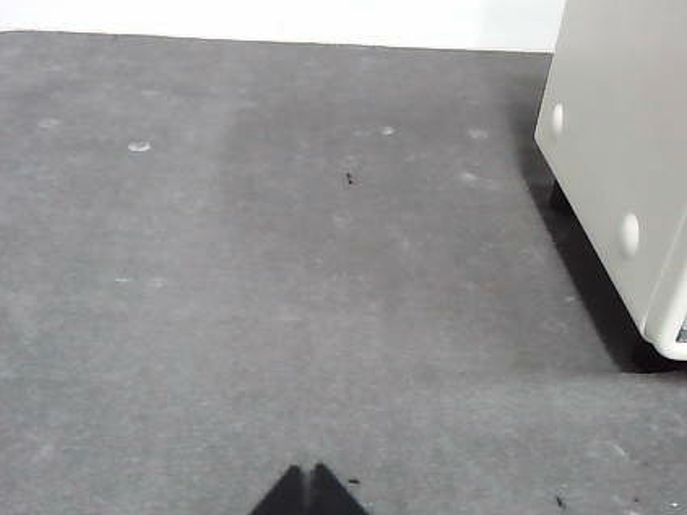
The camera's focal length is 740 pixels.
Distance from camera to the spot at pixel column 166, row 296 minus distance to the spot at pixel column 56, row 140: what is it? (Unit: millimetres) -141 millimetres
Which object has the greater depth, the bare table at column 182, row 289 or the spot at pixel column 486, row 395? The bare table at column 182, row 289
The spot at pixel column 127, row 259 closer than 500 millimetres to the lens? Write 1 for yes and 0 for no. 1
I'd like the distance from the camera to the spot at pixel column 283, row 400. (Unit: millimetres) 296 millimetres
